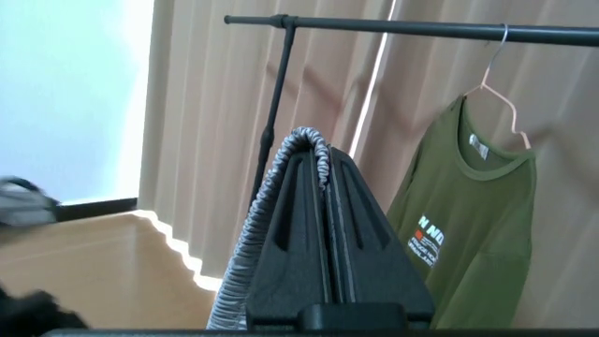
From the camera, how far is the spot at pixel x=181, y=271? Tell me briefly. I'd say 1.44 m.
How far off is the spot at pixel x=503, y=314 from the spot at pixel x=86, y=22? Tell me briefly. 1.79 m
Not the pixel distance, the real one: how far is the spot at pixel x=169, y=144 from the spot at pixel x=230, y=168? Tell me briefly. Straight line: 0.50 m.
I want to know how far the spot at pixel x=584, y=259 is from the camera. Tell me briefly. 0.52 m or so.
